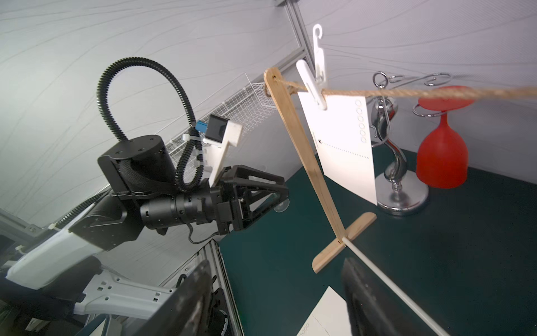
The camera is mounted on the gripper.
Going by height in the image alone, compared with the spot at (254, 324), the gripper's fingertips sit higher.
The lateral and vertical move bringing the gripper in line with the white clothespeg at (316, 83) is 4cm right and 7cm up.
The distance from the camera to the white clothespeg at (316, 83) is 21cm.
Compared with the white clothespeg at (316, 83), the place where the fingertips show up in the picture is lower.
